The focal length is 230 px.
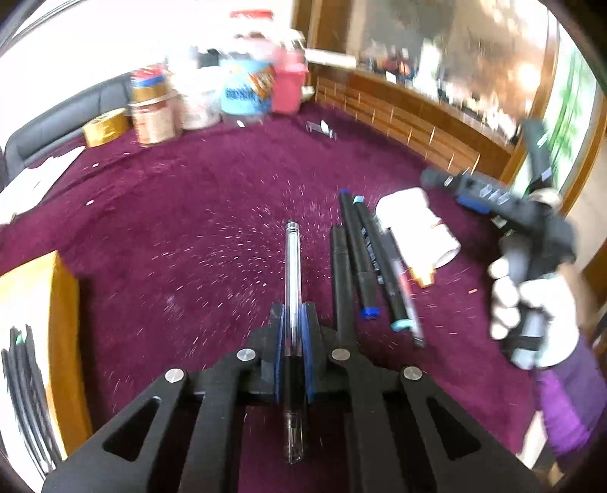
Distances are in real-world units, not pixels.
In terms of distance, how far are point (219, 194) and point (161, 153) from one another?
162mm

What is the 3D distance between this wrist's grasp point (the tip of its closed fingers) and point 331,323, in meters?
0.049

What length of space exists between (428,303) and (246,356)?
17.4cm

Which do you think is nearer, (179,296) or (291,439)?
(291,439)

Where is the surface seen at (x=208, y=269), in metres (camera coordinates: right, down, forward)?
(-0.068, 0.016, 0.183)

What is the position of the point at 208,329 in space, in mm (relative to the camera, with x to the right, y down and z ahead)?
(-59, 56, 151)

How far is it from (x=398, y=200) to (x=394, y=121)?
2.672 feet

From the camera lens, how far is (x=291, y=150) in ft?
1.072

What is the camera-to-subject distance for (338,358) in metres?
0.076

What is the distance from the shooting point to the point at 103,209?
0.702ft

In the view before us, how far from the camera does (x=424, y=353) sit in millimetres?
151

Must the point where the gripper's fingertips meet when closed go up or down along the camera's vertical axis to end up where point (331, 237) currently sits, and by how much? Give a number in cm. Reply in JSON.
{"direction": "up", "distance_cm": 4.5}

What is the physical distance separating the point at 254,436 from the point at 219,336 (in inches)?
2.88

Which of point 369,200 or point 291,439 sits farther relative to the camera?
point 369,200

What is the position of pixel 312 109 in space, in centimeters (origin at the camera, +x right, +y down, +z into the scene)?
(4.5, -29.8, 43.4)

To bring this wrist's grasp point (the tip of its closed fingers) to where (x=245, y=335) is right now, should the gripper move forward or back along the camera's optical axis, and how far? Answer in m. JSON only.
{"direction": "forward", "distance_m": 0.022}

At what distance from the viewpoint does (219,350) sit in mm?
142

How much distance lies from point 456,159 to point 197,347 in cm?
95.4

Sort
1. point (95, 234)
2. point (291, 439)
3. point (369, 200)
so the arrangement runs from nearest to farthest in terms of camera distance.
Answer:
point (291, 439) → point (95, 234) → point (369, 200)

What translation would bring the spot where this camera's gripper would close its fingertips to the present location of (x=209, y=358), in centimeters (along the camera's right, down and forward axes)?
(-5.5, 3.8, 0.7)

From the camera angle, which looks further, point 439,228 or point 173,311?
point 439,228

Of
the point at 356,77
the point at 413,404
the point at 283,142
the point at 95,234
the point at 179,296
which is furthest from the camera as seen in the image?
the point at 356,77

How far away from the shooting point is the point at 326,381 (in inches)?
2.72

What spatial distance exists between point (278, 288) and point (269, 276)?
0.51 inches

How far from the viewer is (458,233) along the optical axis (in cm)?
24.8

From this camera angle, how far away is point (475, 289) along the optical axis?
19.7 cm

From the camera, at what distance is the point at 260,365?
0.076 meters
